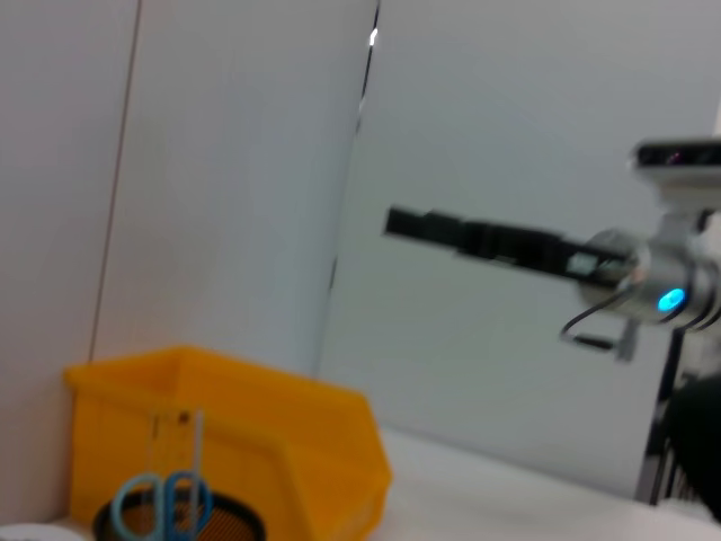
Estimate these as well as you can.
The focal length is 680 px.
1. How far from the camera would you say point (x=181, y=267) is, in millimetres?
Approximately 581 mm.
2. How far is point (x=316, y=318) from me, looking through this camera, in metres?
Approximately 0.832 m.
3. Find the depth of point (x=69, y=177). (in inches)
Approximately 17.9 in.
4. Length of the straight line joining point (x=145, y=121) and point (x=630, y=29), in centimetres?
Approximately 51.2 cm.
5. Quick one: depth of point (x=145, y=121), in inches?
Approximately 20.1 in.
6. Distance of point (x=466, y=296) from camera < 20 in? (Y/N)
N.
